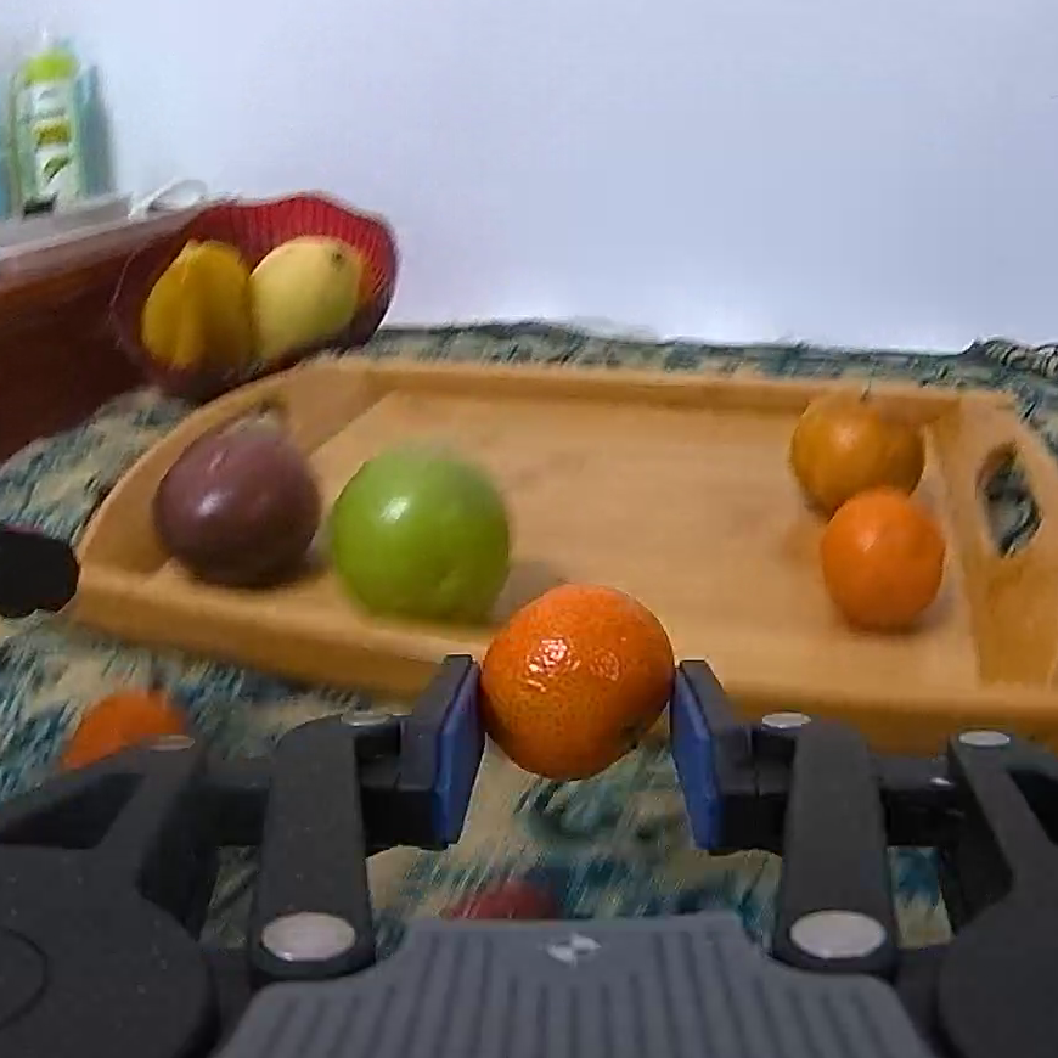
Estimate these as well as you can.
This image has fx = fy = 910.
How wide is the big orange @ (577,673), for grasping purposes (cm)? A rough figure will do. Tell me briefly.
I'd say 3 centimeters.
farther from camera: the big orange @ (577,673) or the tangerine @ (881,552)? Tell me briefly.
the tangerine
